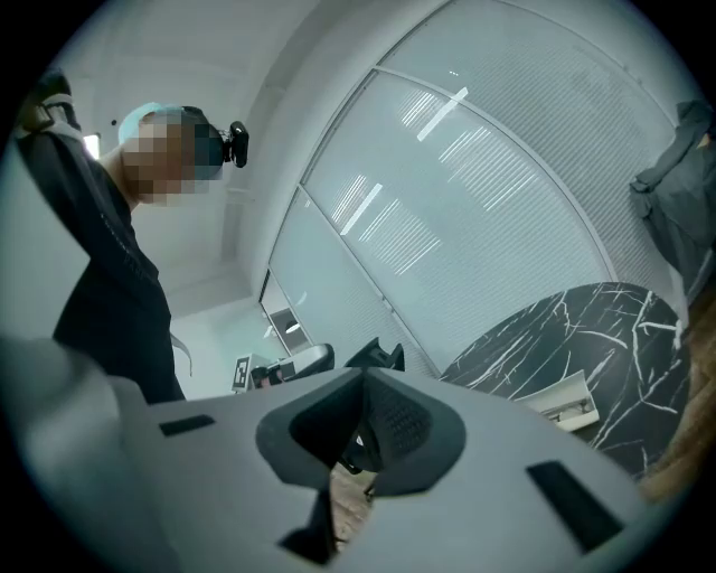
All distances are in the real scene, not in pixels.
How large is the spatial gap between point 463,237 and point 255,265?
2414mm

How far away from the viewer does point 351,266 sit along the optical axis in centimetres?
114.0

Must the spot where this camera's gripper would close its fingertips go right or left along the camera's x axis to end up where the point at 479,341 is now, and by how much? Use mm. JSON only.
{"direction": "right", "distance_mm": 545}

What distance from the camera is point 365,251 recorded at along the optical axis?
3.473 ft

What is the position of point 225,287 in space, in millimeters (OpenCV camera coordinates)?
(-2215, 47, 2322)

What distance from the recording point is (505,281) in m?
0.64

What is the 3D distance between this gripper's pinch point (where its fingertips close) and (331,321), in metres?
1.34

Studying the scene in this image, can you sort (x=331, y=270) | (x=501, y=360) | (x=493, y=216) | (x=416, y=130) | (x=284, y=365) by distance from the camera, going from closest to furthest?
(x=284, y=365)
(x=501, y=360)
(x=493, y=216)
(x=416, y=130)
(x=331, y=270)

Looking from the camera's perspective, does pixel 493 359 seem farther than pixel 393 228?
No

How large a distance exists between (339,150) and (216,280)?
272.8 centimetres

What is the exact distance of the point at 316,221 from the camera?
4.140 feet

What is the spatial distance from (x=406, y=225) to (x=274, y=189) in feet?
4.87

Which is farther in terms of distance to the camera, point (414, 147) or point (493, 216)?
point (414, 147)

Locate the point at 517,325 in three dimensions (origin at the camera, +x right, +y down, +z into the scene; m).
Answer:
(0.635, 0.167, 0.534)

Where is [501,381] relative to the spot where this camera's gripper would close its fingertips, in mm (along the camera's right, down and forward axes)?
(419, 232, 264)

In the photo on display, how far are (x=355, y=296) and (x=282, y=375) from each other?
0.98 meters

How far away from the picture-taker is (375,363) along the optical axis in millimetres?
690

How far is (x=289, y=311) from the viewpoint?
2009 mm

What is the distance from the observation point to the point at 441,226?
2.517 feet

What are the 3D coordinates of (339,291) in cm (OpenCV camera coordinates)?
(-16.4, 5.5, 125.8)

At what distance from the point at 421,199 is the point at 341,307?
90.6cm

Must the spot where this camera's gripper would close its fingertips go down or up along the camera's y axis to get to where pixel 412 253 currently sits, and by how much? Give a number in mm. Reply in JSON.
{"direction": "up", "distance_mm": 219}

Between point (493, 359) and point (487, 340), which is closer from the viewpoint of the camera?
point (493, 359)

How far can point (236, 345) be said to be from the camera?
6.384 ft

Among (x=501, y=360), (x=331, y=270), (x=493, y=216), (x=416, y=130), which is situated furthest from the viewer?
(x=331, y=270)

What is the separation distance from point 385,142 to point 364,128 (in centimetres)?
22.0

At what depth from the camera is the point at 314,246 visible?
4.353 ft
